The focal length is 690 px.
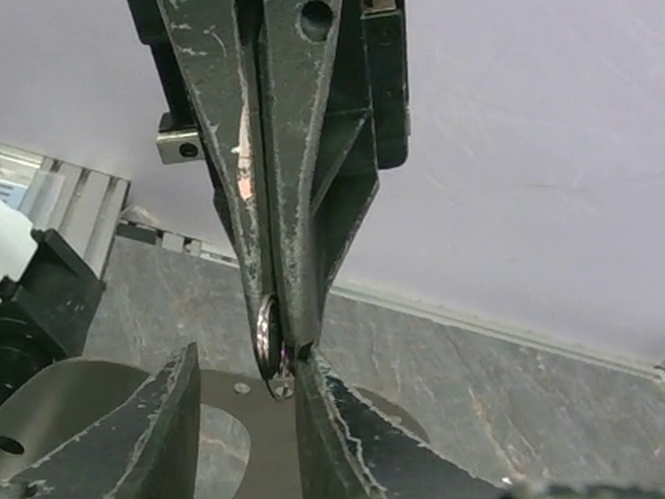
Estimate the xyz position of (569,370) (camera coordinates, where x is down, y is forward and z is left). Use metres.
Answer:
(0.131, 0.774, -0.254)

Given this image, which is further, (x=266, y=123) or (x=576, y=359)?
(x=576, y=359)

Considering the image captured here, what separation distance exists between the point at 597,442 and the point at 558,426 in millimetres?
43

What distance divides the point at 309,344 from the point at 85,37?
0.546m

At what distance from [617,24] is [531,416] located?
366 millimetres

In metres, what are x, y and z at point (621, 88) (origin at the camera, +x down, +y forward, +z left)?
(-0.148, 0.679, -0.264)

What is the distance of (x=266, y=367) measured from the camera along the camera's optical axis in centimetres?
15.6

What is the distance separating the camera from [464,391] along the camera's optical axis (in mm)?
681

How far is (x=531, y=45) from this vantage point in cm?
64.6

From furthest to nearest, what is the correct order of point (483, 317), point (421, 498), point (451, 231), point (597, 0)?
point (483, 317) > point (451, 231) > point (597, 0) > point (421, 498)

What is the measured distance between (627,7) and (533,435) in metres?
0.391

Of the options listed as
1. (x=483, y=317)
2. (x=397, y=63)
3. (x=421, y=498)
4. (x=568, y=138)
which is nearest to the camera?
(x=421, y=498)

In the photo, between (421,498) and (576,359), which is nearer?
(421,498)

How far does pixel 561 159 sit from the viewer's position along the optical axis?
724mm

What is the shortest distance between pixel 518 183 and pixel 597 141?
0.267ft

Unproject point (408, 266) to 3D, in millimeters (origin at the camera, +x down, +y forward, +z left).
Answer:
(20, 803, -84)

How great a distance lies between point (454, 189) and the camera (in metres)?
0.741

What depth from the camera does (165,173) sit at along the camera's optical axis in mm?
705

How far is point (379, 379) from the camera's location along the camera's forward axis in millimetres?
645

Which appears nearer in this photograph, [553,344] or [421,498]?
[421,498]

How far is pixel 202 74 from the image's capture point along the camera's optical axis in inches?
6.31

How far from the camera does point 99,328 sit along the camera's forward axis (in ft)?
1.825

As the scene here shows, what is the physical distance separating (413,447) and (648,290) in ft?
2.747
